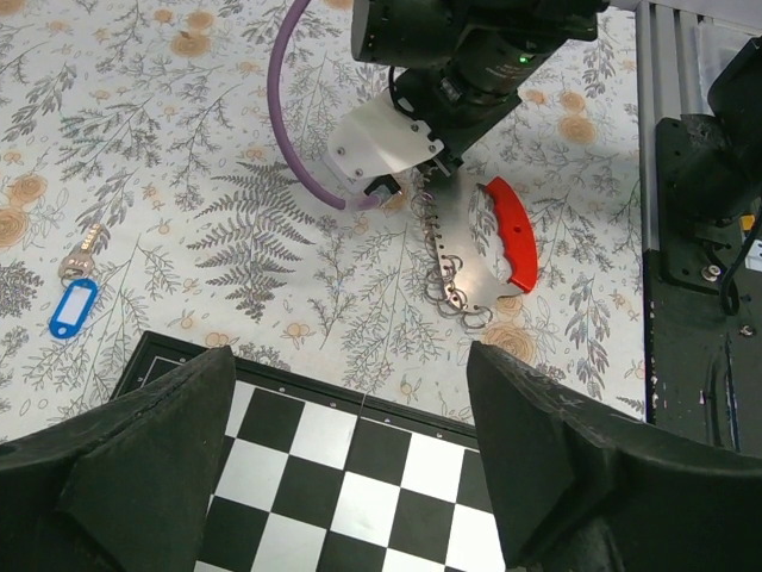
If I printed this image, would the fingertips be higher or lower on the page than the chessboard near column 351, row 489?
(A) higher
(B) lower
A
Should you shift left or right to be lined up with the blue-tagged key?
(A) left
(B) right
A
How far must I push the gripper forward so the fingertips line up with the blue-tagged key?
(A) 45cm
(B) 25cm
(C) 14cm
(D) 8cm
C
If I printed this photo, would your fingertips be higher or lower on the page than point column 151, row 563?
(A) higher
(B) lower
A
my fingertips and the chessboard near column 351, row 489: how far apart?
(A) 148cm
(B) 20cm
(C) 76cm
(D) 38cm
B
